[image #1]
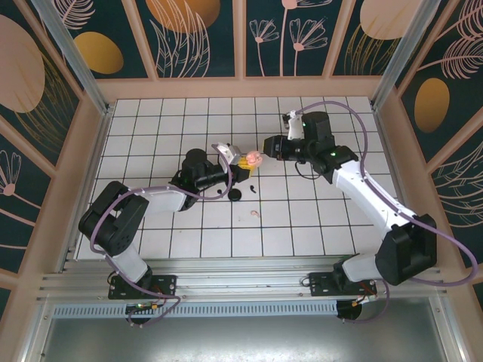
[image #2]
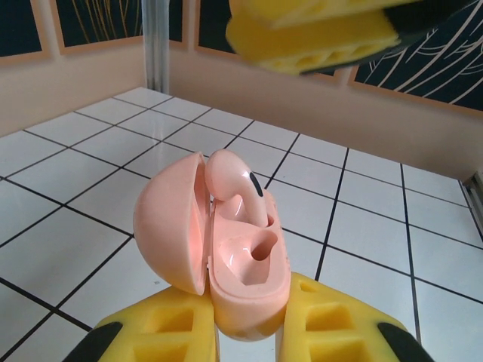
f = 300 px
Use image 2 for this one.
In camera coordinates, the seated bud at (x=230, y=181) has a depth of 8.4cm.
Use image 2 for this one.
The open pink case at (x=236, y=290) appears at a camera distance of 6.9cm.
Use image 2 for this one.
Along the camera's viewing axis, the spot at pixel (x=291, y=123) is 67.5cm out.
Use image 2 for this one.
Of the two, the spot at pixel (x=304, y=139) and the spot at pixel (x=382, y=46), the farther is the spot at pixel (x=304, y=139).
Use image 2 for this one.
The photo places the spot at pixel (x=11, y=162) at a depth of 40.7cm.
